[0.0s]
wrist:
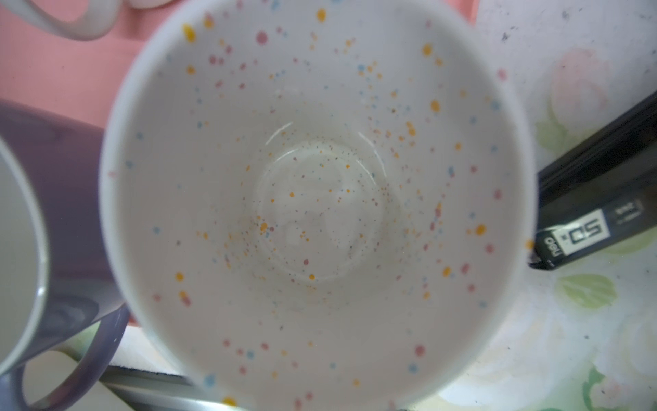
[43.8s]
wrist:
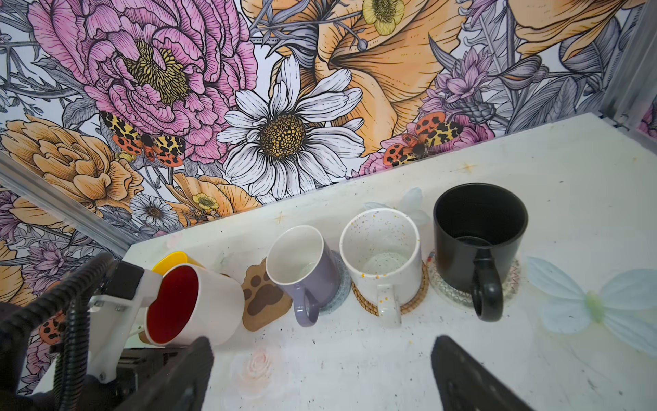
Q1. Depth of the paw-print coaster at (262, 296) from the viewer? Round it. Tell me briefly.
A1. Estimated at 40 cm.

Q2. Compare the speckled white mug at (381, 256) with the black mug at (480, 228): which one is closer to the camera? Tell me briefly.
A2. That's the black mug.

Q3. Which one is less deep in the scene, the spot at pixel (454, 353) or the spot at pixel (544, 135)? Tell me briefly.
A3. Looks like the spot at pixel (454, 353).

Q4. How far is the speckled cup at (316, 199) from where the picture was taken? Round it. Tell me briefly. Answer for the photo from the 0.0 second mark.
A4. That's 13 cm.

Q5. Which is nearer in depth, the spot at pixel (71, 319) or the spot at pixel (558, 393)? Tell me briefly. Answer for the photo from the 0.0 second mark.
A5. The spot at pixel (71, 319), by the look of it.

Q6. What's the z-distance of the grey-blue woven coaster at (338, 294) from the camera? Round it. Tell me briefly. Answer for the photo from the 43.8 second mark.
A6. That's 35 cm.

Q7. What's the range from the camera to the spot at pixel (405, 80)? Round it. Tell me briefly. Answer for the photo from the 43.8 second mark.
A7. Its depth is about 39 cm.

